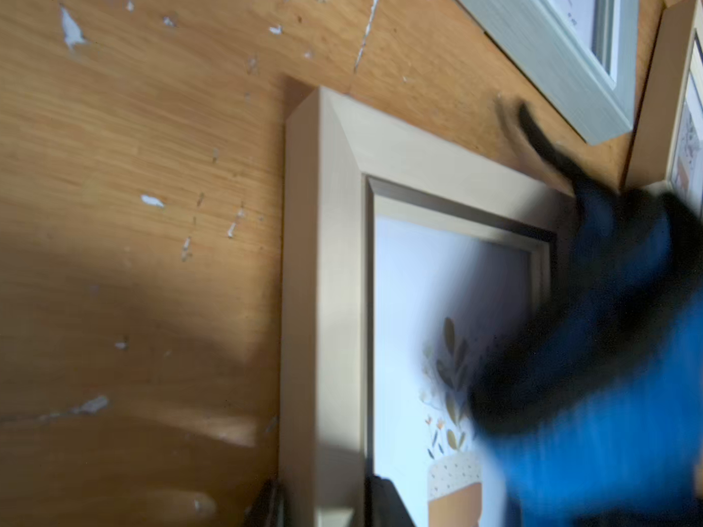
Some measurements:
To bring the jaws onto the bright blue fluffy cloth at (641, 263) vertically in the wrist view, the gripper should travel 4.8 centimetres up.
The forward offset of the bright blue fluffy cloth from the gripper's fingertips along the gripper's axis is 4.0 centimetres.
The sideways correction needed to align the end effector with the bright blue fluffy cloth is 10.5 centimetres to the right.
